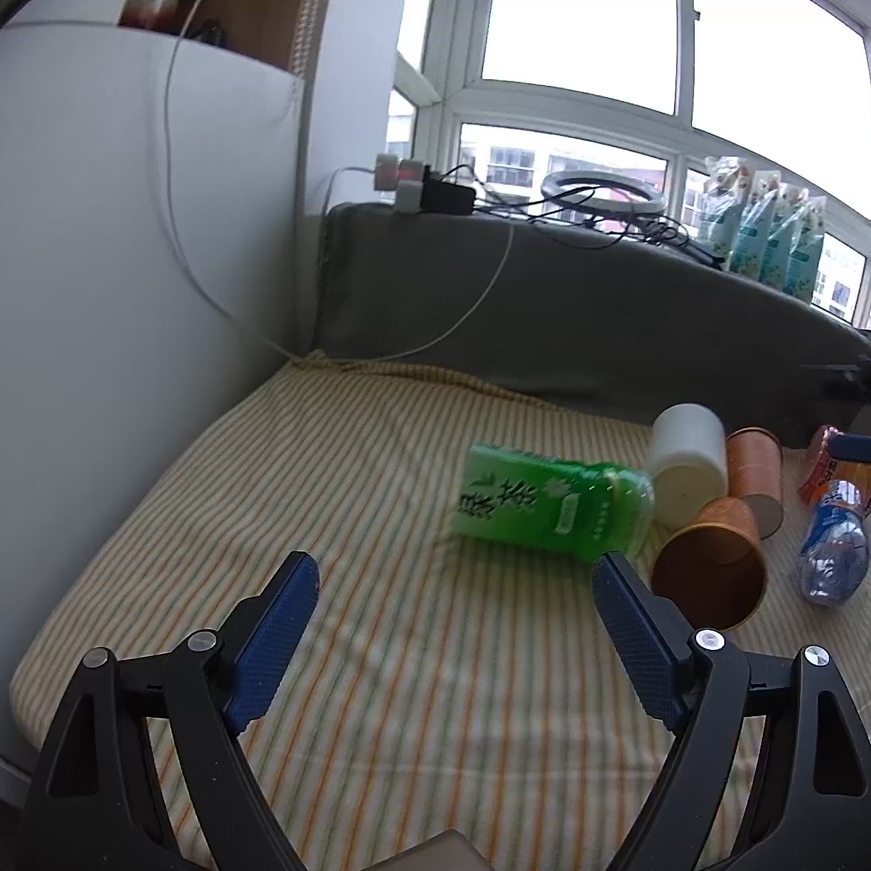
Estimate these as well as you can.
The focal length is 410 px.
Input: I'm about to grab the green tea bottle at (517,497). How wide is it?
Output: around 0.054 m
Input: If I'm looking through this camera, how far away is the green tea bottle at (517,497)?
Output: around 0.234 m
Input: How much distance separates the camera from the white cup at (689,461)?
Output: around 0.260 m
